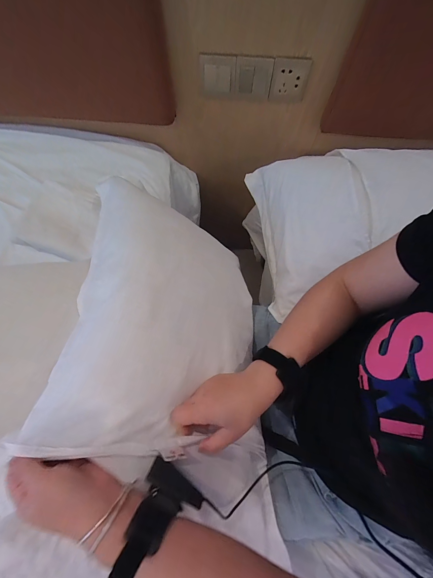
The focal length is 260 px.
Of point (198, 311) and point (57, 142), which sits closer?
point (198, 311)

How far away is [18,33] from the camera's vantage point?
673mm

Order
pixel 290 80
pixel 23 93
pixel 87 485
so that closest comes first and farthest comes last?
pixel 87 485, pixel 290 80, pixel 23 93

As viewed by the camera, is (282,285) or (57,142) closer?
(282,285)

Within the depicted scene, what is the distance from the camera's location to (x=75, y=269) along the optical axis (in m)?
0.494

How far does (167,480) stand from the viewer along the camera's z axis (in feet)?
0.991

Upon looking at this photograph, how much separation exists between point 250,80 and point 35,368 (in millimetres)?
765

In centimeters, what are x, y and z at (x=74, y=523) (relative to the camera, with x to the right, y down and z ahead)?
(-14.2, 23.4, 25.6)

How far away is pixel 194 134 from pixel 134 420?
2.530 feet

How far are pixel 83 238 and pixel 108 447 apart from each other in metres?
0.509

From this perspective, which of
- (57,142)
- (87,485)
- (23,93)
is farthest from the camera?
(23,93)

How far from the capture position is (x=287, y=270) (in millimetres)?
538

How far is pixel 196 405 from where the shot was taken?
0.341 meters

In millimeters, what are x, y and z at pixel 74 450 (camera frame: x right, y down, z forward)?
(-161, 183, 291)

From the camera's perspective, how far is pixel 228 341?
0.451 m

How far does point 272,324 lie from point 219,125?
1.968ft

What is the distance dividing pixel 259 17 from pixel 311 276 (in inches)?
20.92

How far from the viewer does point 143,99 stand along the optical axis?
73.5cm

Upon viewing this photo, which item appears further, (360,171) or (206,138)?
(206,138)

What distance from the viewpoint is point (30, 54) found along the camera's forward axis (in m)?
0.712

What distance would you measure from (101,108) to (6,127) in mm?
274

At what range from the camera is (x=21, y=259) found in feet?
2.127

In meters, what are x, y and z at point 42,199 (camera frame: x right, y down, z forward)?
(-0.468, -0.240, 0.692)
